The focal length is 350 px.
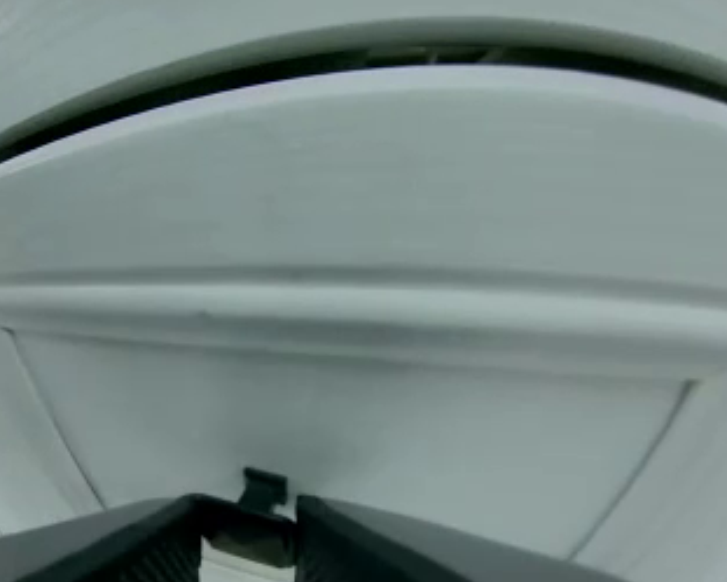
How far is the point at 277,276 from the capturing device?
0.069 m

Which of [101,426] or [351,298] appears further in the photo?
[101,426]

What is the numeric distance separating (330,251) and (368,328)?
2.1cm

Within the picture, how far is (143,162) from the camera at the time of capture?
61 mm

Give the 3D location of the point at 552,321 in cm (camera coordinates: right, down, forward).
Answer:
(4.3, 0.6, 8.1)

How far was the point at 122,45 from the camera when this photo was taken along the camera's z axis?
0.054m

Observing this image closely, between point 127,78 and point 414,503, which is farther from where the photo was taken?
point 414,503

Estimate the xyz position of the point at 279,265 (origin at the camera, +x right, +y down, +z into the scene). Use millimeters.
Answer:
(-16, -5, 68)

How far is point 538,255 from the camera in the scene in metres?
0.068

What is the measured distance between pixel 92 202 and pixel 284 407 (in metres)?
0.078

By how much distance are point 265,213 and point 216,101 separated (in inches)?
0.93

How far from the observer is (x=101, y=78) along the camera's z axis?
2.23 inches

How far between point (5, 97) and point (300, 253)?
9.1 cm

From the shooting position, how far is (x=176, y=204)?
65 millimetres

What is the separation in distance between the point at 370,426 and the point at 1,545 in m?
0.091

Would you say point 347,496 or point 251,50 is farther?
point 347,496

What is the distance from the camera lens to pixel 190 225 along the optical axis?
66 millimetres

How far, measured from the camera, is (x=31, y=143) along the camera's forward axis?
0.068 m

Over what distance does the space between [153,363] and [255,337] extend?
4.0cm

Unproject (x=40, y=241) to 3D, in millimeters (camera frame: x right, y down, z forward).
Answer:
(-85, -16, 69)

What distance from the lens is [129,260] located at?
69mm
